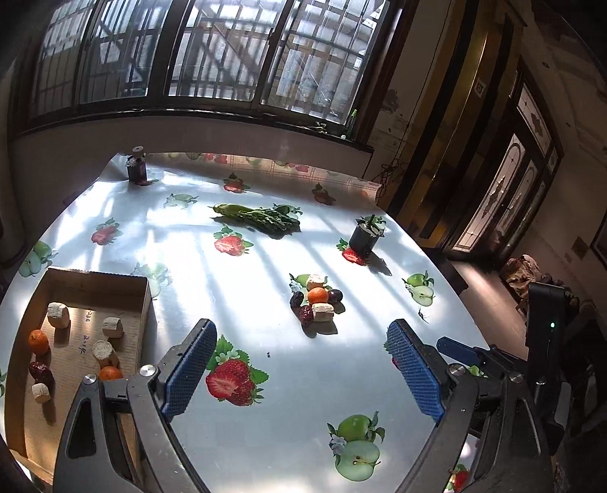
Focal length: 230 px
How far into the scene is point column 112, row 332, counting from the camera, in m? 0.202 m
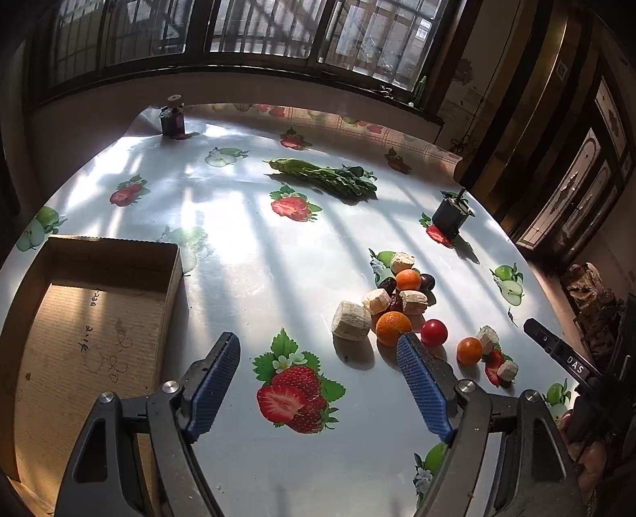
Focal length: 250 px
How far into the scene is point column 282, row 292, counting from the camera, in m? 0.250 m
